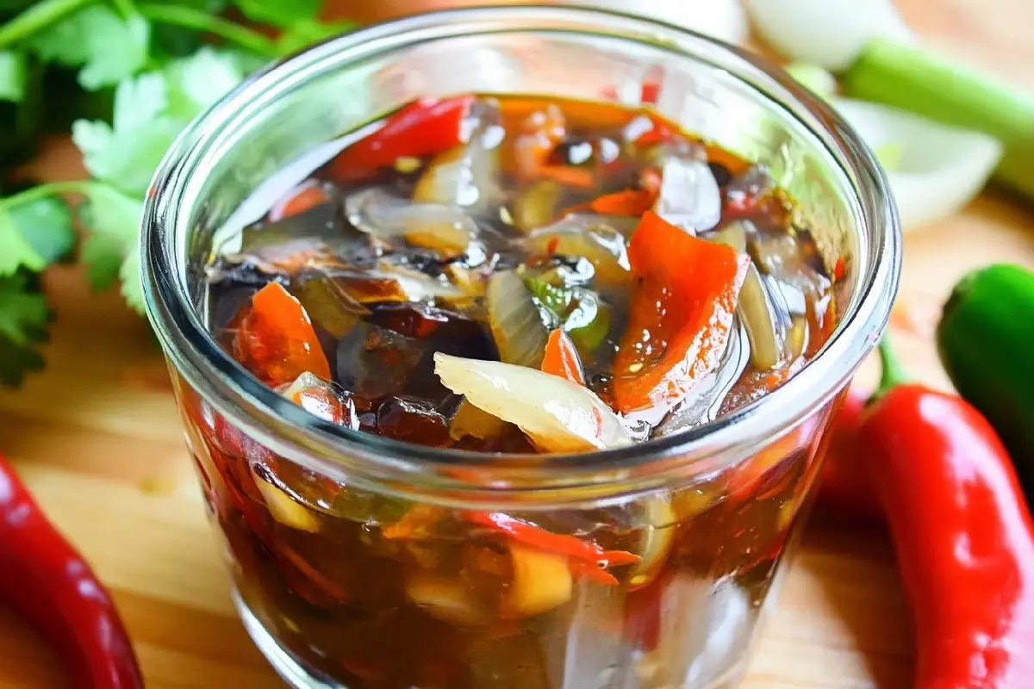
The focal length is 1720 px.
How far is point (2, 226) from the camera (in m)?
0.213
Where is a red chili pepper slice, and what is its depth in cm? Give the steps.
Pixel: (674, 313)
Opposite edges: (647, 408), (693, 237)
Span in the image = √((693 − 647)² + (408 − 237)²) = 177 px
True span ≈ 1.8 cm
Depth = focal length × true span / span in the image = 1720 × 1.8 / 177 = 17.5 cm
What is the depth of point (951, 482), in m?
0.195
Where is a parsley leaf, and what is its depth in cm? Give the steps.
Pixel: (112, 239)
Opposite edges: (103, 185), (130, 305)
Span in the image = √((130 − 103)² + (305 − 185)²) = 123 px
True span ≈ 1.6 cm
Depth = focal length × true span / span in the image = 1720 × 1.6 / 123 = 22.4 cm
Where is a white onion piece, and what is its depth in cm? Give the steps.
Pixel: (536, 404)
Opposite edges: (434, 363), (631, 441)
Span in the image = √((631 − 434)² + (441 − 363)²) = 212 px
True span ≈ 2.0 cm
Depth = focal length × true span / span in the image = 1720 × 2.0 / 212 = 16.2 cm
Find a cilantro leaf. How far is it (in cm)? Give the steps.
Pixel: (153, 118)
Opposite edges: (89, 170), (229, 52)
Span in the image = √((229 − 89)² + (170 − 52)²) = 183 px
True span ≈ 2.4 cm
Depth = focal length × true span / span in the image = 1720 × 2.4 / 183 = 22.6 cm
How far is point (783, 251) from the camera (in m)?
0.190
